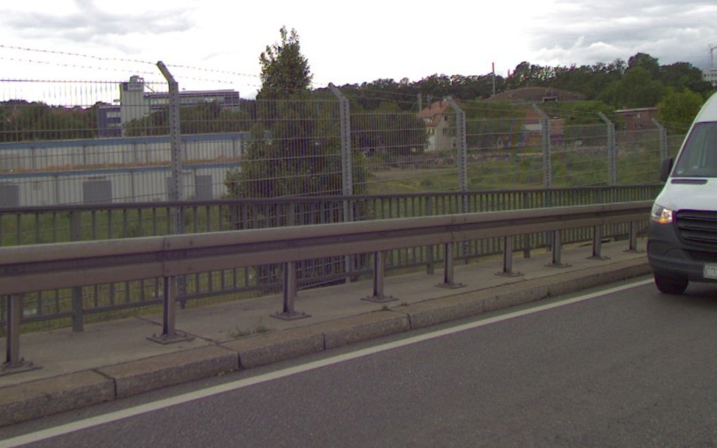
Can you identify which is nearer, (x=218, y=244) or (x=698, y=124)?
(x=218, y=244)

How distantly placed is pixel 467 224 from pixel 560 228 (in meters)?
3.91

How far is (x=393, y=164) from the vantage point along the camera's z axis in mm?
9376

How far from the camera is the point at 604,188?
1336 cm

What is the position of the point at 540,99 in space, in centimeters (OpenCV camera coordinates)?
(292, -199, 1257)

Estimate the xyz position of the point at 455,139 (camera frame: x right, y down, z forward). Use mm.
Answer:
(1278, -1118, 10311)

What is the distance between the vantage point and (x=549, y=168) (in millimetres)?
12599

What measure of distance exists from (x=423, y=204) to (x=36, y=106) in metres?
5.18

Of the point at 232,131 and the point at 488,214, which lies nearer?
the point at 232,131

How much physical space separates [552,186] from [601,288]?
2.64 m

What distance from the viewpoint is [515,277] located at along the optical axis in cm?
922

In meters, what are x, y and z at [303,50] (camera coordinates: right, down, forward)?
(-0.88, -2.69, 11.60)

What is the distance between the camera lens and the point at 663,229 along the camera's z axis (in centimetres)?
930

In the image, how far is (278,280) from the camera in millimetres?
11202

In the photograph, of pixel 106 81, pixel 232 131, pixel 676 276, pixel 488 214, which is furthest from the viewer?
pixel 676 276

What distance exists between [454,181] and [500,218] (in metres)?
1.14

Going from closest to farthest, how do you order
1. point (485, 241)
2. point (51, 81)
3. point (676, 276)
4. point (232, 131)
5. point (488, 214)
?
point (51, 81) → point (232, 131) → point (488, 214) → point (676, 276) → point (485, 241)

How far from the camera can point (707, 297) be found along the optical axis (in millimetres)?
9233

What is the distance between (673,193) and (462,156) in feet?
8.43

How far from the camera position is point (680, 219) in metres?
9.15

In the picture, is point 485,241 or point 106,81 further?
point 485,241

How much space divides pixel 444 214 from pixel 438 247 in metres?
1.68

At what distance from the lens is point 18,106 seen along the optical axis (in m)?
5.43
